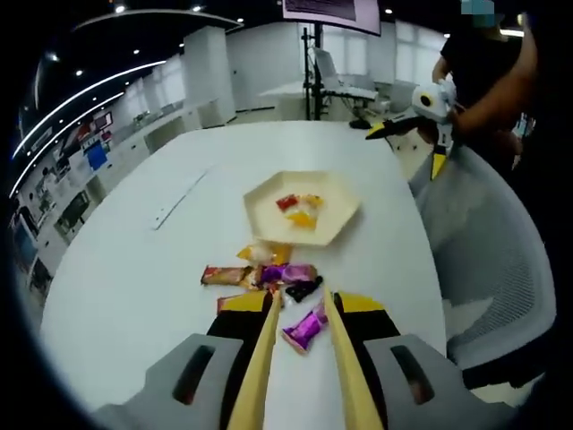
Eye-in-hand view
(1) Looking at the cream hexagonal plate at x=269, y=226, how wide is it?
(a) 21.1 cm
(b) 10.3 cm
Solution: (a) 21.1 cm
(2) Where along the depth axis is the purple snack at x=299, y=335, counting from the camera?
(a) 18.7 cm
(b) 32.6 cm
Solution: (a) 18.7 cm
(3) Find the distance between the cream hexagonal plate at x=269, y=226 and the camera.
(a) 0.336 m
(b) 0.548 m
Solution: (a) 0.336 m
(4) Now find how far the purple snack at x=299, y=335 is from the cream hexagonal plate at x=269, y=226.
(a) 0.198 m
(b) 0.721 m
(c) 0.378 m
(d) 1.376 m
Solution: (a) 0.198 m
